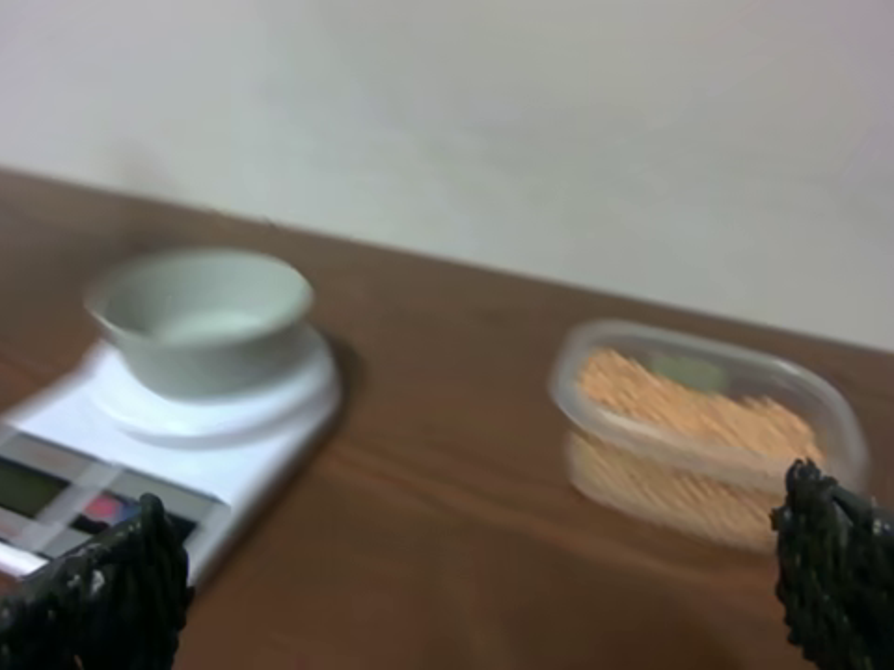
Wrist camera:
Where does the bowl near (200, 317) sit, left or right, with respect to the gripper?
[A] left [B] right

[A]

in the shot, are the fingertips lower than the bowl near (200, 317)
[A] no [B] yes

[B]

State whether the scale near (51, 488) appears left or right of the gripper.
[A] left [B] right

[A]

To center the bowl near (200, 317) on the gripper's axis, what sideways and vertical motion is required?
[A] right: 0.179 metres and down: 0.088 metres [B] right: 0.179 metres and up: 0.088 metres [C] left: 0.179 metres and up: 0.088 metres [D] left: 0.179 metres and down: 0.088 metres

[D]

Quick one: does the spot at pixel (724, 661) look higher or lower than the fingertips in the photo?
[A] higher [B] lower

[B]

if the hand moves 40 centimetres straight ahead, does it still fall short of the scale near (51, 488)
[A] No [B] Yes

[A]

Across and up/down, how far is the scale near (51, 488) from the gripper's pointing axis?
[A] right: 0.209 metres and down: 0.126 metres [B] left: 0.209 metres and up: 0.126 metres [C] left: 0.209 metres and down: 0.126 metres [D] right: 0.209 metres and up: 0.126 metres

[C]

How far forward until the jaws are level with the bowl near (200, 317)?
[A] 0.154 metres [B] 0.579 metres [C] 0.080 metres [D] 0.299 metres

[D]

